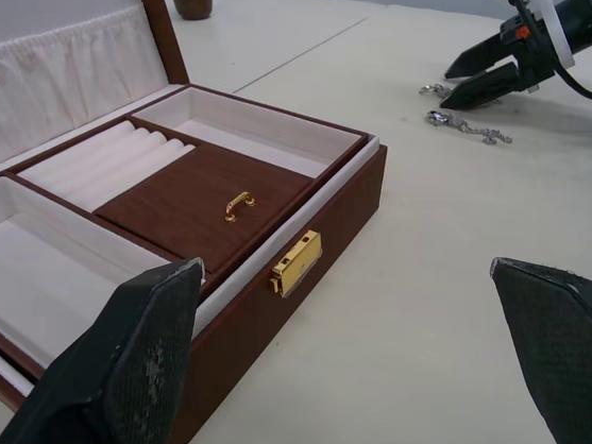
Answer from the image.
Which is nearer to us in this shot, the spot at pixel (36, 39) or the spot at pixel (350, 351)? Reply in plain English.
The spot at pixel (36, 39) and the spot at pixel (350, 351) differ in depth, and the closer of them is the spot at pixel (350, 351).
The spot at pixel (95, 238) to the spot at pixel (242, 425), how far in cm? Reply in plain English.
The spot at pixel (95, 238) and the spot at pixel (242, 425) are 11.3 cm apart.
What's the range from the camera to the spot at pixel (95, 238) in cm? Reply in plain English.
The spot at pixel (95, 238) is at a depth of 20.7 cm.
